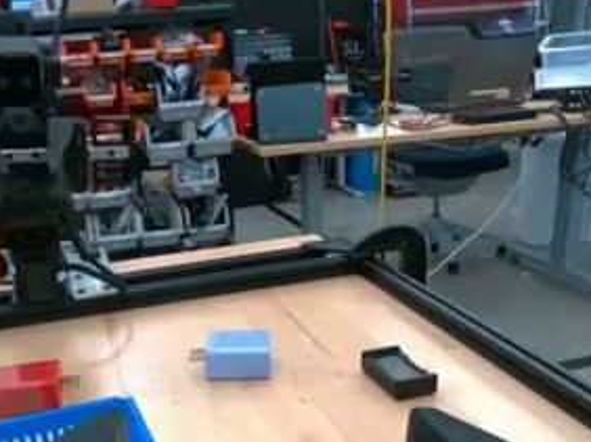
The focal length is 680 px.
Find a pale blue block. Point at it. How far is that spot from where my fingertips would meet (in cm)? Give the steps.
Where the fingertips would meet: pixel (265, 436), depth ≈ 10.9 cm
Pale blue block: pixel (235, 357), depth ≈ 55.2 cm
Forward = object depth - fingertip depth = 55.2 - 10.9 = 44.3 cm
Right of the fingertips ≈ 1.9 cm
Down from the fingertips ≈ 1.1 cm
Total distance = sqrt(forward^2 + right^2 + down^2) = sqrt(44.3^2 + 1.9^2 + 1.1^2) = 44.4 cm
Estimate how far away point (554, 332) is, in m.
2.483
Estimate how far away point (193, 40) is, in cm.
214.6
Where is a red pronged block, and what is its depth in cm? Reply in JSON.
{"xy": [26, 382], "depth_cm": 52.8}
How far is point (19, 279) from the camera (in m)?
0.708
